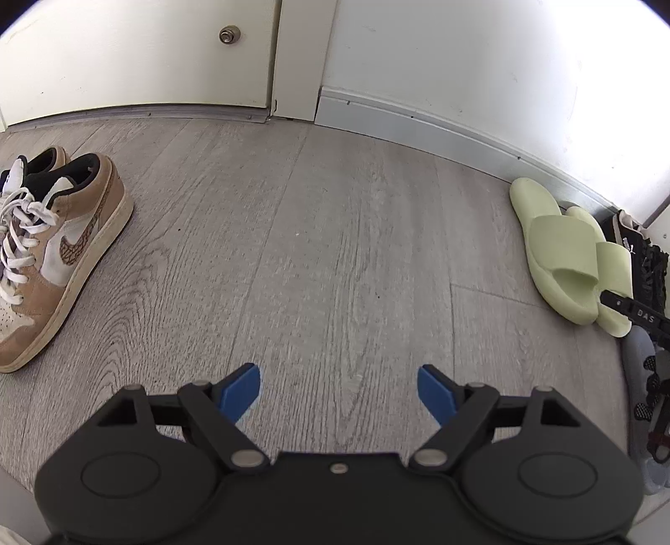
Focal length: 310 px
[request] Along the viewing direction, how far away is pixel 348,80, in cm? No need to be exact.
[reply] 37 centimeters
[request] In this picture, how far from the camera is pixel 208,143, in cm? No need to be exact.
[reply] 37 centimeters
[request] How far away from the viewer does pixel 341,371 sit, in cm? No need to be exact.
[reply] 25 centimeters
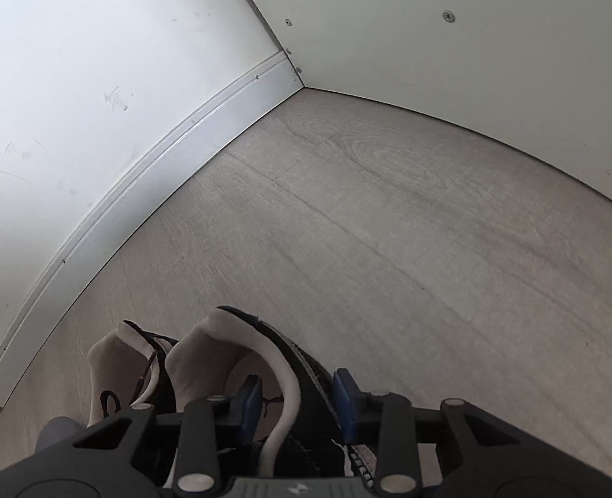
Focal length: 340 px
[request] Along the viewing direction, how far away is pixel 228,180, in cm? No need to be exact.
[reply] 43 centimeters
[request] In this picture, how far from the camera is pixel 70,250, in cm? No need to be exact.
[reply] 39 centimeters
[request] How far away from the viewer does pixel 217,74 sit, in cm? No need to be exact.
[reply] 41 centimeters
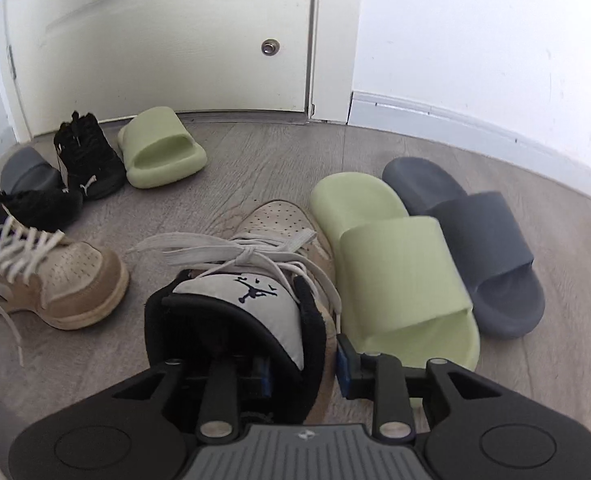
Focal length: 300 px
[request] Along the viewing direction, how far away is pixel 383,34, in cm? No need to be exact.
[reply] 39 centimeters
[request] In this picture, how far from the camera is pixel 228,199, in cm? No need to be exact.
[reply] 31 centimeters
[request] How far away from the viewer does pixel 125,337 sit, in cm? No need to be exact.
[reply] 19 centimeters
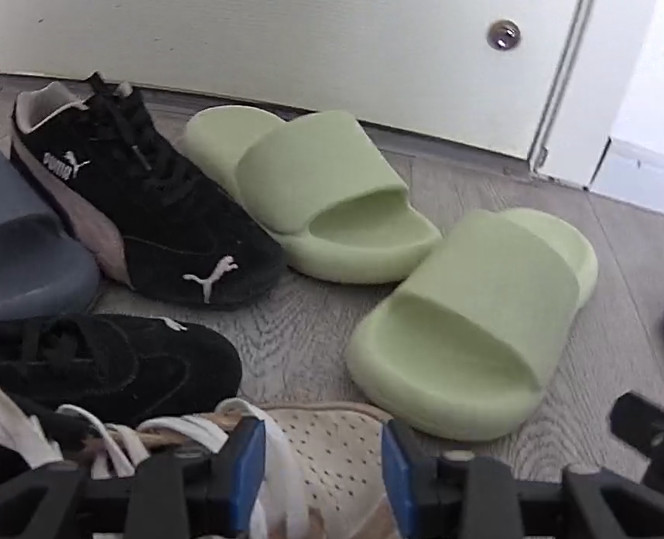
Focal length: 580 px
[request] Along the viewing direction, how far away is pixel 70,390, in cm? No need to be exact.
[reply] 21 centimeters
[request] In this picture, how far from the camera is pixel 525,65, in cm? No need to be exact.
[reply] 51 centimeters
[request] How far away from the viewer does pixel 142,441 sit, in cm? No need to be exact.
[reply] 18 centimeters
